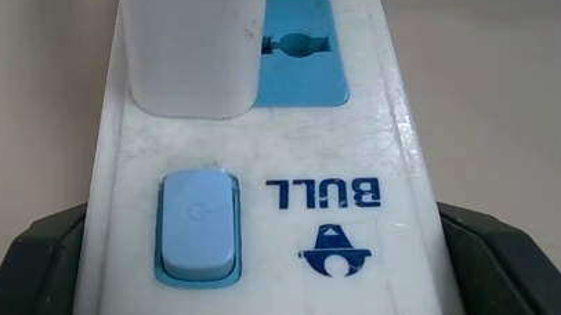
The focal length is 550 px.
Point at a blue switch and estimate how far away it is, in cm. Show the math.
Pixel: (198, 242)
Edges: (160, 225), (234, 225)
Size in the image = 234 - 160 = 74 px
True size ≈ 1.1 cm
Depth = focal length · true size / size in the image = 550 · 1.1 / 74 = 8.2 cm
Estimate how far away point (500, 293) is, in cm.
7.1
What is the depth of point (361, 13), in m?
0.11
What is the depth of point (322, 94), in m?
0.10
